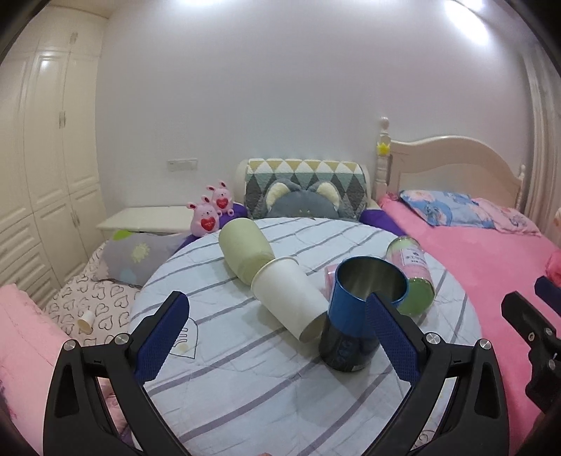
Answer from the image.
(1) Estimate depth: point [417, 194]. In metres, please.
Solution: Maybe 1.097 metres.
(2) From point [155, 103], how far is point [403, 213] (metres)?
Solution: Around 1.745 metres.
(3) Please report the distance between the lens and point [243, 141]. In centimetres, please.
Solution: Close to 125.2 centimetres.
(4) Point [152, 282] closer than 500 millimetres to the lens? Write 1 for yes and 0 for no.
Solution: 1
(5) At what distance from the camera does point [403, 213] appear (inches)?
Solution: Depth: 40.3 inches.
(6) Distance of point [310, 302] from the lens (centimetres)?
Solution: Around 21.8 centimetres.
